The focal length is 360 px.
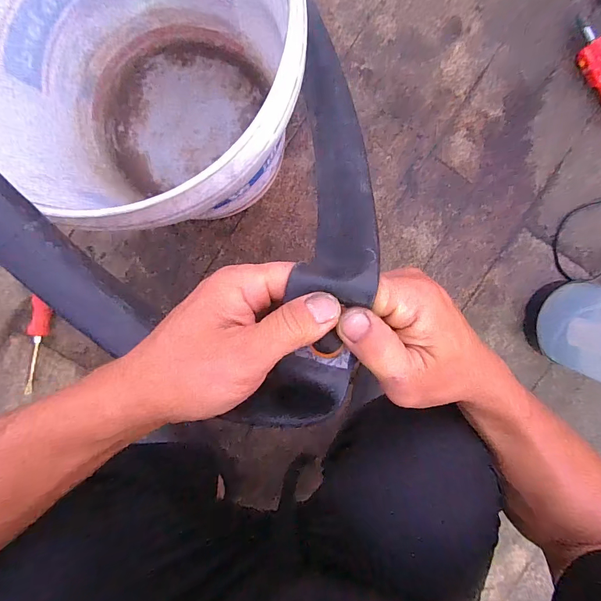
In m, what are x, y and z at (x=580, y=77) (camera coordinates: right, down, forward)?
(0.449, -0.357, 0.515)

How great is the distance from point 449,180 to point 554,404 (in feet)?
1.47

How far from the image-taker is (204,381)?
173 mm

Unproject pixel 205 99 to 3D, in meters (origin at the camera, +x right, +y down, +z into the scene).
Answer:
(-0.141, -0.304, 0.539)

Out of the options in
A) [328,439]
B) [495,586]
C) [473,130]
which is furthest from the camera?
[495,586]

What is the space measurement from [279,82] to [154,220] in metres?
0.14

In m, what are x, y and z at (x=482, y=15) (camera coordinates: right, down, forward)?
(0.289, -0.452, 0.517)

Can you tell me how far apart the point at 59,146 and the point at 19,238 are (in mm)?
269

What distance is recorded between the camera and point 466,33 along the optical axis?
1.718ft

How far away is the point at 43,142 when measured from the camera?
1.337 ft

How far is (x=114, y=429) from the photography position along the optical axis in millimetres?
183

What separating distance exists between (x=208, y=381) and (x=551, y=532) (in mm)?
279

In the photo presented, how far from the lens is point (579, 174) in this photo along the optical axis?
54.9 cm

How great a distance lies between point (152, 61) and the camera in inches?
20.39

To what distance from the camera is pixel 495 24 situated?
517 millimetres

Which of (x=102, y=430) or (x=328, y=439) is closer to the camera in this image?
(x=102, y=430)

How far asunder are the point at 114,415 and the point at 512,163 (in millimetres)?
643

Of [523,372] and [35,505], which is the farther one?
[523,372]

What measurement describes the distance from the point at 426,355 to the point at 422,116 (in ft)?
1.65

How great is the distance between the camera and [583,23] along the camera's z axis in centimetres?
50.3

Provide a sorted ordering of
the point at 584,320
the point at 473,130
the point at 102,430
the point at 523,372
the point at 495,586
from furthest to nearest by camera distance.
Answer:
1. the point at 495,586
2. the point at 523,372
3. the point at 473,130
4. the point at 584,320
5. the point at 102,430

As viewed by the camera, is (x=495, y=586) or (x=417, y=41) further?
(x=495, y=586)

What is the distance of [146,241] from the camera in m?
0.58
